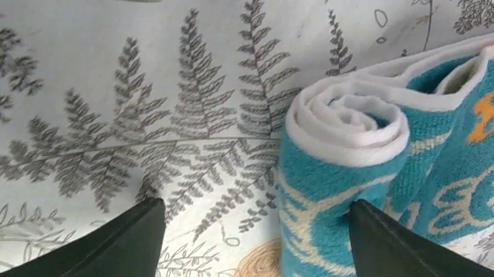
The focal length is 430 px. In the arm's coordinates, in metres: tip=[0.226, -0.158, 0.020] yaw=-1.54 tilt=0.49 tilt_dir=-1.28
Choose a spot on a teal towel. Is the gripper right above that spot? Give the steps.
Teal towel: pixel (429, 135)
Where the gripper would land: (233, 173)
Error right in the picture: about 0.063 m
Error up in the picture: about 0.018 m
Picture right, in the arm's axes = (cos(yaw), sin(yaw)) = (cos(-1.54), sin(-1.54)) = (0.031, -1.000)
Picture up, in the arm's axes = (-sin(yaw), cos(yaw)) = (1.000, 0.031)
Move = error right * picture right + error up * picture up = 0.063 * (0.031, -1.000) + 0.018 * (1.000, 0.031) = (0.020, -0.062) m
Target = tip + move = (0.226, -0.158) + (0.020, -0.062) = (0.246, -0.220) m
Distance to move = sqrt(0.020^2 + (-0.062)^2) = 0.065 m
Lined up (within 0.02 m)? 0.065 >= 0.02, so no
